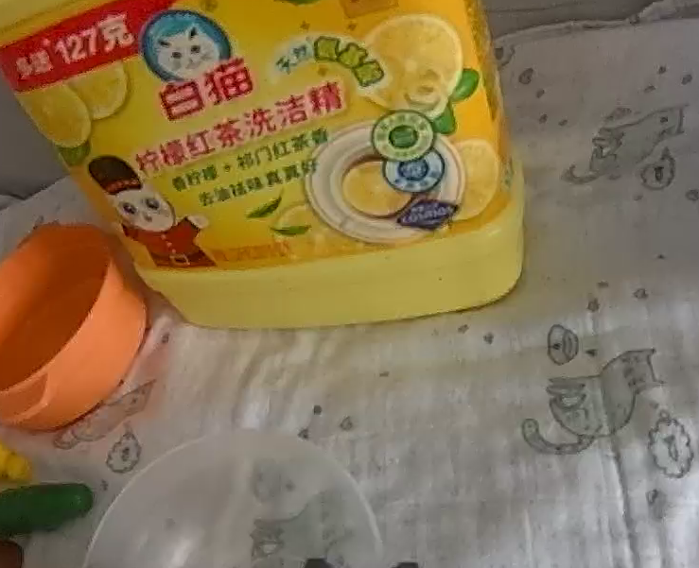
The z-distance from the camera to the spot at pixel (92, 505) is 9.5 in.
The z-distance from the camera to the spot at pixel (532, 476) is 7.6 in.
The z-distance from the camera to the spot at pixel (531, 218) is 10.3 in.
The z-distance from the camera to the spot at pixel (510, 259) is 9.3 in.
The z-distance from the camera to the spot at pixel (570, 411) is 8.0 in.
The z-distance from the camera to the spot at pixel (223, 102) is 7.4 in.
